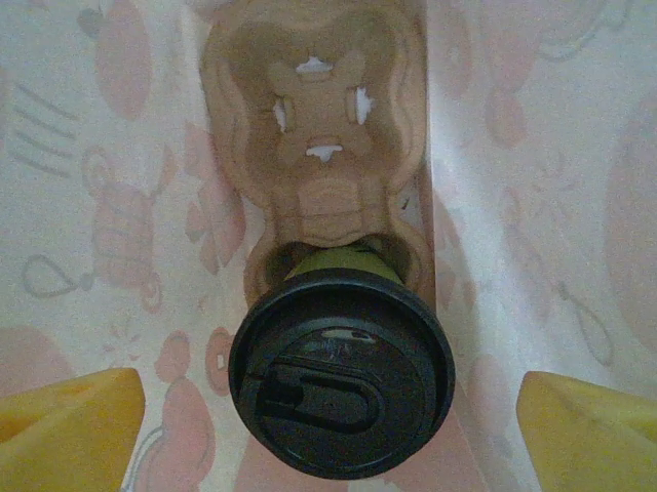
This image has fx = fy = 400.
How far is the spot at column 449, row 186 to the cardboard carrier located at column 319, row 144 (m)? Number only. 0.090
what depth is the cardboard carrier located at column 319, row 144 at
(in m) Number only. 0.235
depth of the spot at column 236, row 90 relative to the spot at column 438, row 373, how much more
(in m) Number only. 0.063
